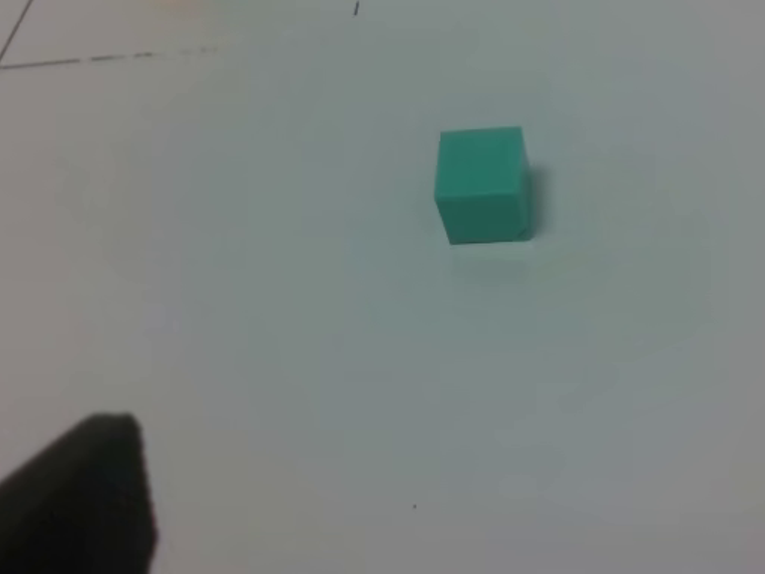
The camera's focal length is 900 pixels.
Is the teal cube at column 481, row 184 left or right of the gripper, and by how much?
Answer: right by 0.6 in
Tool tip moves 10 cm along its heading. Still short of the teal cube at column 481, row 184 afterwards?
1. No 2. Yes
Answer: 2
